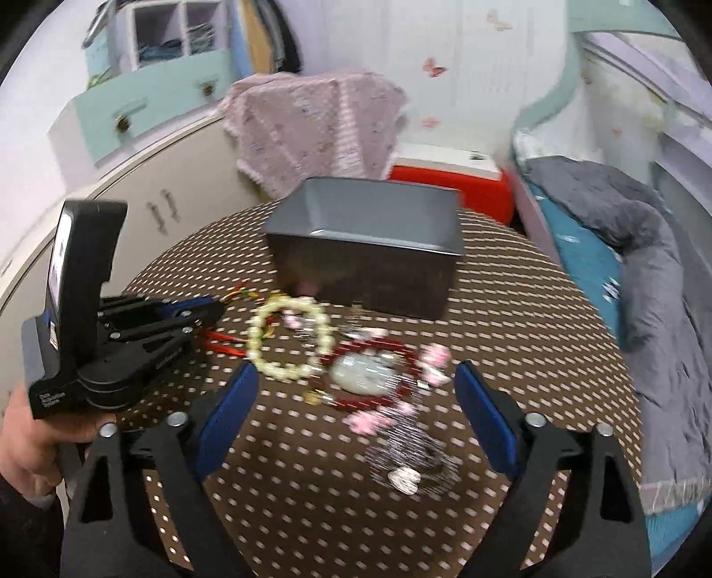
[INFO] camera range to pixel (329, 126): 32.6 in
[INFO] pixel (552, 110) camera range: 38.9 in
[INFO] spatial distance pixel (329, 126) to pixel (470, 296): 33.5 in
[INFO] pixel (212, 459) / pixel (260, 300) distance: 7.1 in
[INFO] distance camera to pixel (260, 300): 9.3 in
